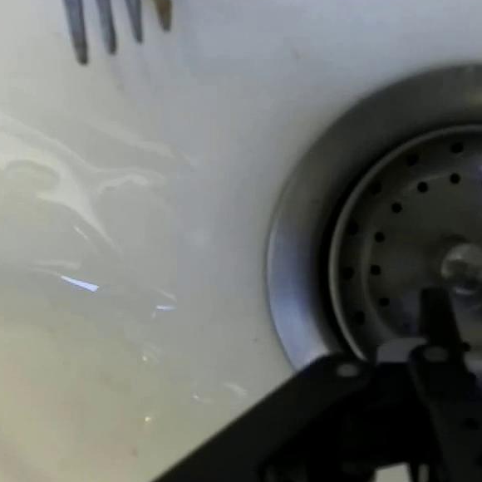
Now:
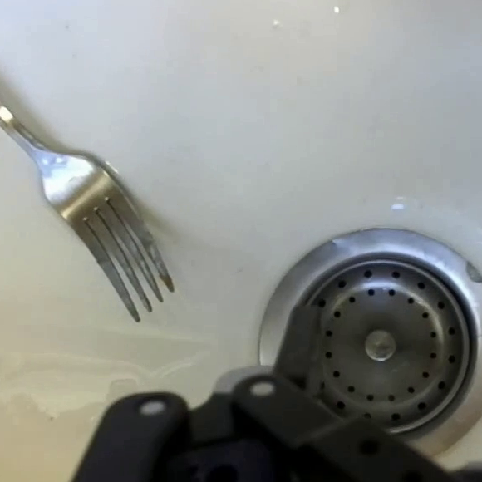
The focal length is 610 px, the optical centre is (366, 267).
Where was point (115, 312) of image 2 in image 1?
[53, 42]
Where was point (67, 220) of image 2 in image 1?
out of view
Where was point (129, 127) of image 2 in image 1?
out of view
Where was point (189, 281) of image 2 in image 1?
[202, 38]
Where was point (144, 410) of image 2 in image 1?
on the gripper
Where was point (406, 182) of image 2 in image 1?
out of view
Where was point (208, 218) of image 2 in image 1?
out of view
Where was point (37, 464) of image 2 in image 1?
out of view
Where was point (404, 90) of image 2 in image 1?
out of view
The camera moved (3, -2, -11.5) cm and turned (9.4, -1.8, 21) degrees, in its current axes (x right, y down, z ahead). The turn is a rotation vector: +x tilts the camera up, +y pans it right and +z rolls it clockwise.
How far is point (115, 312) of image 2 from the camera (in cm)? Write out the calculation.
Match in image 1: (53, 42)
Lens distortion: small
With the camera's turn undone = (53, 42) rotated by (-9.4, 1.8, -21) degrees = (46, 266)
Disparity in x = 46 - 115 = -69 px
Pixels from centre = 46 - 366 = -320 px
Depth = (focal length · move right - pixels from centre · move ahead) / disparity = (610 · 3 - (-320) · (-11.5)) / (-69) = (1830 - 3680) / (-69) = -1850 / (-69) = 26.8 cm
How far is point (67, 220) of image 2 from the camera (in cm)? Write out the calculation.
Match in image 1: out of view, so can't triangulate
Depth ≈ 24.5 cm
